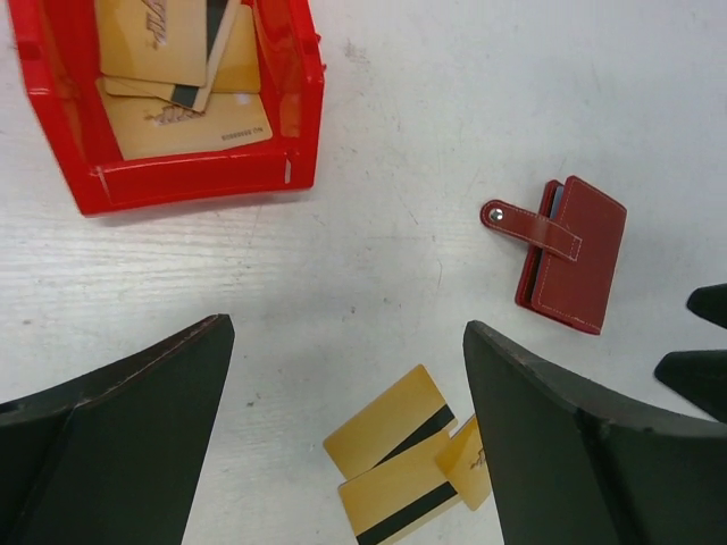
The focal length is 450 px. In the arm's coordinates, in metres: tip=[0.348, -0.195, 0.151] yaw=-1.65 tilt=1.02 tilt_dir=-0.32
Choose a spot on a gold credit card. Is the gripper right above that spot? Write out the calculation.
Gold credit card: at (152, 127)
Going straight down, the gripper lands at: (276, 323)
Offset right in the image: about -0.075 m
Offset up in the image: about 0.109 m
Image right, in the arm's axes = (cos(yaw), sin(yaw)) = (cos(-1.65), sin(-1.65)) = (-0.079, -0.997)
Image up, in the arm's axes = (-sin(yaw), cos(yaw)) = (0.997, -0.079)
Move = offset right * image right + offset up * image up = -0.075 * (-0.079, -0.997) + 0.109 * (0.997, -0.079) = (0.115, 0.066) m
New position = tip + move = (0.348, -0.195) + (0.115, 0.066) = (0.463, -0.129) m
Distance to move = sqrt(0.115^2 + 0.066^2) = 0.133 m
Lined up (within 0.02 m)? 0.133 >= 0.02, so no
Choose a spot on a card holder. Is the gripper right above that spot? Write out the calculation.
Card holder: at (574, 235)
Going straight down, the gripper lands at: (276, 323)
Offset right in the image: about 0.213 m
Offset up in the image: about 0.065 m
Image right, in the arm's axes = (cos(yaw), sin(yaw)) = (cos(-1.65), sin(-1.65)) = (-0.079, -0.997)
Image up, in the arm's axes = (-sin(yaw), cos(yaw)) = (0.997, -0.079)
Move = offset right * image right + offset up * image up = 0.213 * (-0.079, -0.997) + 0.065 * (0.997, -0.079) = (0.048, -0.217) m
New position = tip + move = (0.348, -0.195) + (0.048, -0.217) = (0.396, -0.412) m
Distance to move = sqrt(0.048^2 + (-0.217)^2) = 0.222 m
Lined up (within 0.02 m)? 0.222 >= 0.02, so no
